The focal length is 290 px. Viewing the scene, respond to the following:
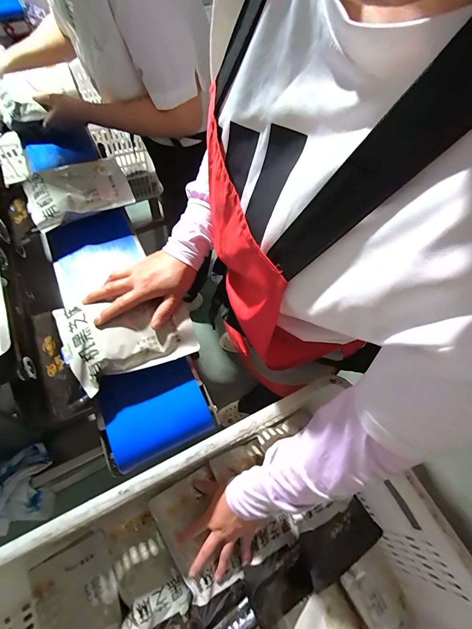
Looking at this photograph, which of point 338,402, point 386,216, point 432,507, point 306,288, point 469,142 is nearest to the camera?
point 469,142

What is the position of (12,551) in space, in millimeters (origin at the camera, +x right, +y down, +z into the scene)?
(-266, 282, 350)

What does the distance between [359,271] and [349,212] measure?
0.119ft

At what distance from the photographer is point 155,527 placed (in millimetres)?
495

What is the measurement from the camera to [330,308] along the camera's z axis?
20.5 cm

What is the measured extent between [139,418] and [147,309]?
153mm

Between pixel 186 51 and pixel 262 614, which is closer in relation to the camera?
pixel 262 614

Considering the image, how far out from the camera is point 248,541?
1.555 feet

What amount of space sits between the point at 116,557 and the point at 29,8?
2114mm

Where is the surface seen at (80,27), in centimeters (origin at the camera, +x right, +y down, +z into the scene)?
(-28.5, -52.7, 54.0)

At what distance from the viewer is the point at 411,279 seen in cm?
15.0

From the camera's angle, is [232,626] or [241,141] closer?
[241,141]

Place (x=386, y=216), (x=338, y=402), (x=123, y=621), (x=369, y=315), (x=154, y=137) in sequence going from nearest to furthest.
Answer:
(x=386, y=216) → (x=369, y=315) → (x=338, y=402) → (x=123, y=621) → (x=154, y=137)

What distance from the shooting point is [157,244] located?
1637 mm

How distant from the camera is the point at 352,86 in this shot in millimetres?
157

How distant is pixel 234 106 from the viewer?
0.229m

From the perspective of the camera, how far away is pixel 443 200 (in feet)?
0.444

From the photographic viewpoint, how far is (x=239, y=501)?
422mm

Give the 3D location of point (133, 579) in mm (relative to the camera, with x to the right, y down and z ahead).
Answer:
(-159, 411, 455)

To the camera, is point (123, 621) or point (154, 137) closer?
point (123, 621)

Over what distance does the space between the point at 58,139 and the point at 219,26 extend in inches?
24.31

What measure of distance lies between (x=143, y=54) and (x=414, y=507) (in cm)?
85.2

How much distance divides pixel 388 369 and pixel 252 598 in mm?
496
